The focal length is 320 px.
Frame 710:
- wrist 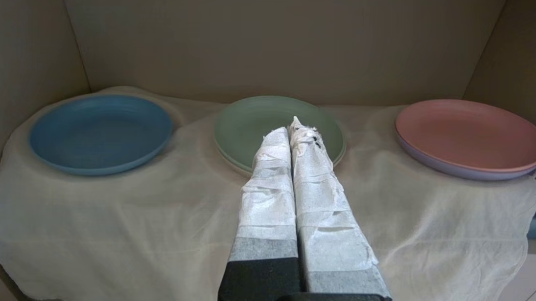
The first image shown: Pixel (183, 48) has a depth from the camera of 60.3 cm.
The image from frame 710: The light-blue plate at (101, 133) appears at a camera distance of 47.4 cm.
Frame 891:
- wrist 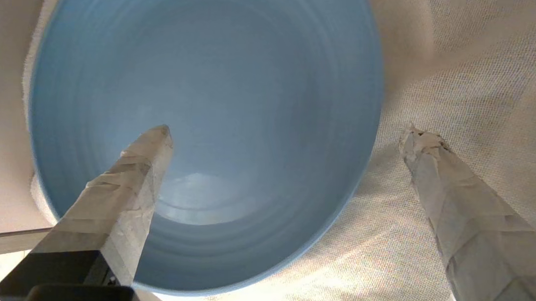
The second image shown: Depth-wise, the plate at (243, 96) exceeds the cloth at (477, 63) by 3.7 cm.
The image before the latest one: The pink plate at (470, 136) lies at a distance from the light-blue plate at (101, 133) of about 56.6 cm.
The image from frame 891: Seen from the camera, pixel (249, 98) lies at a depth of 15.5 cm.
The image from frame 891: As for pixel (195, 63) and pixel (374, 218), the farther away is pixel (195, 63).
